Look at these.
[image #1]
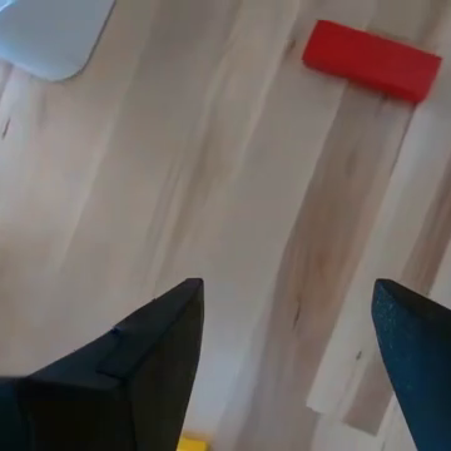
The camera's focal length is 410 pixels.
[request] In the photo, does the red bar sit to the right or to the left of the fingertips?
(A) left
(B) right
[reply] (B) right
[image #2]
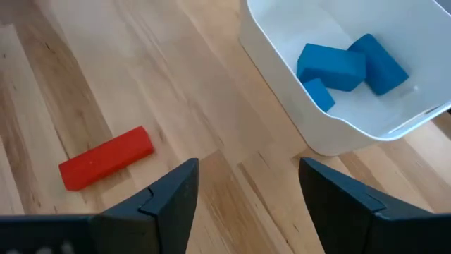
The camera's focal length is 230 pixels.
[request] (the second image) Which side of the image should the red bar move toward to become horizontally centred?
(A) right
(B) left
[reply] (A) right
